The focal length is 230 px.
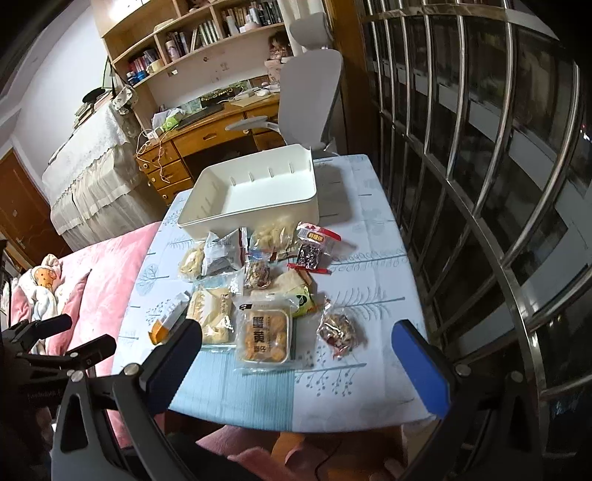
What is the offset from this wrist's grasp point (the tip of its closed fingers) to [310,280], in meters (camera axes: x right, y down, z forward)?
(0.022, 0.007, 0.260)

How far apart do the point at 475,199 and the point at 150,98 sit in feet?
6.657

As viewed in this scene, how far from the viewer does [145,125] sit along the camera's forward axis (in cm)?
117.5

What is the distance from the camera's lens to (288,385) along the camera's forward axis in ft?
0.976

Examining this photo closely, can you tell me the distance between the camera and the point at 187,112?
4.407ft

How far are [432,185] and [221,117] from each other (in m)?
1.102

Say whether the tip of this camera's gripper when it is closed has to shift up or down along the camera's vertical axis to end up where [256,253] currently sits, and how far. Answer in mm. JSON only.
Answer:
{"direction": "up", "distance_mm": 39}

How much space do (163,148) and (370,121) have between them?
1.192 m

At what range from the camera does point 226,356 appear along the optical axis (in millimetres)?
343

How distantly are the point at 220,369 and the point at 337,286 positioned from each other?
0.246 meters

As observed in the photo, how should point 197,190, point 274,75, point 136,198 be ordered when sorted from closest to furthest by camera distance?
point 197,190 → point 274,75 → point 136,198

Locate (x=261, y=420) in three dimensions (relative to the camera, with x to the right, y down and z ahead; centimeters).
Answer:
(-5.2, 24.7, 27.0)

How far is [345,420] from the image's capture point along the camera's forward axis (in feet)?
0.817

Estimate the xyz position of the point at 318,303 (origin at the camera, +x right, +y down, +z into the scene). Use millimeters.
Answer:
(35, 81, 368)

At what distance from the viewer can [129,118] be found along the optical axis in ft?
3.502

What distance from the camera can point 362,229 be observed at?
44.1cm

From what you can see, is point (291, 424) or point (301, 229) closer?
point (291, 424)

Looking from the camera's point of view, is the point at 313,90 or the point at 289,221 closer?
the point at 289,221

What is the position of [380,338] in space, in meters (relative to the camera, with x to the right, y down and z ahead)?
(0.125, 0.126, 0.309)

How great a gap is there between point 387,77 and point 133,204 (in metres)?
1.699

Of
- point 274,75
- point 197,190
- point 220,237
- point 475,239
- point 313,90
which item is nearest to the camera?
point 475,239

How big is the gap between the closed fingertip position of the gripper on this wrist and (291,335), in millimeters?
199

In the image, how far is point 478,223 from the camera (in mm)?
308

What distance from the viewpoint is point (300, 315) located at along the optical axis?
36.2 centimetres

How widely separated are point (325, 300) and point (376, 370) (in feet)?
0.472

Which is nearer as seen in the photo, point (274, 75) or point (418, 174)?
point (418, 174)

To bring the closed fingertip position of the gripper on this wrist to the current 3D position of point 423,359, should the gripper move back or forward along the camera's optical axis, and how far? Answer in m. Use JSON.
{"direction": "back", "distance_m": 0.054}
